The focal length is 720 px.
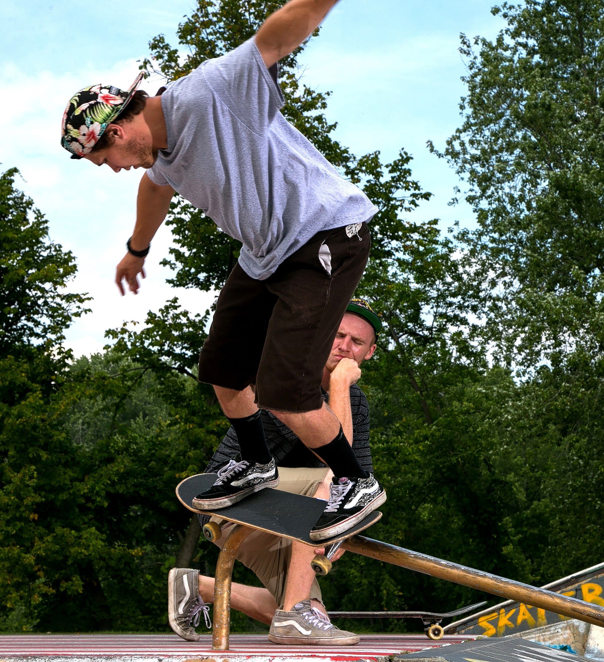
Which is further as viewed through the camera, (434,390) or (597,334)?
(434,390)

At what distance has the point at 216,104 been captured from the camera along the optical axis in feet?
7.87

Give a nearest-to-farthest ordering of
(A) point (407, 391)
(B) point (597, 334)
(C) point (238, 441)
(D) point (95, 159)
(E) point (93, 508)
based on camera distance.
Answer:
(D) point (95, 159)
(C) point (238, 441)
(B) point (597, 334)
(E) point (93, 508)
(A) point (407, 391)

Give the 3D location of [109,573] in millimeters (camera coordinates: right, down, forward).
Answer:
(-5383, 6763, 20234)

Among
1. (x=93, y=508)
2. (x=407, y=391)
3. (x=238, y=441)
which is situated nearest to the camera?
(x=238, y=441)

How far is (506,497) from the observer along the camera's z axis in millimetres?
24594

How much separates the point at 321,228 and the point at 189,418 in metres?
17.0

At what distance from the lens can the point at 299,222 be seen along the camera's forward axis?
101 inches

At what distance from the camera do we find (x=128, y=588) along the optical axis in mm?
20031

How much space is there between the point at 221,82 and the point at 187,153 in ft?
0.85

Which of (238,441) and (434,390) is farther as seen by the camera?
(434,390)

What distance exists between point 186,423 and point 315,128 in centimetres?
896

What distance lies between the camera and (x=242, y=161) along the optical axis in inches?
97.4

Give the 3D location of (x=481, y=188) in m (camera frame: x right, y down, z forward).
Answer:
(6.50, -5.15, 26.27)

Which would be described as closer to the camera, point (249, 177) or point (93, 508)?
point (249, 177)

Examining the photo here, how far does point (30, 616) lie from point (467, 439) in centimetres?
1351

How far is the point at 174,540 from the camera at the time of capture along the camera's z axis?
74.2ft

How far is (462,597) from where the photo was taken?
84.4ft

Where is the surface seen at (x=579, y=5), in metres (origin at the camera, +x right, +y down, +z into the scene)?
(9.54, -11.20, 24.97)

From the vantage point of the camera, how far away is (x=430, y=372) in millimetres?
22719

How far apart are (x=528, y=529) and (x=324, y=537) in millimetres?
25326

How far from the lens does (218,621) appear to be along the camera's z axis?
2.42m

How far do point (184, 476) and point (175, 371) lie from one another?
3957mm
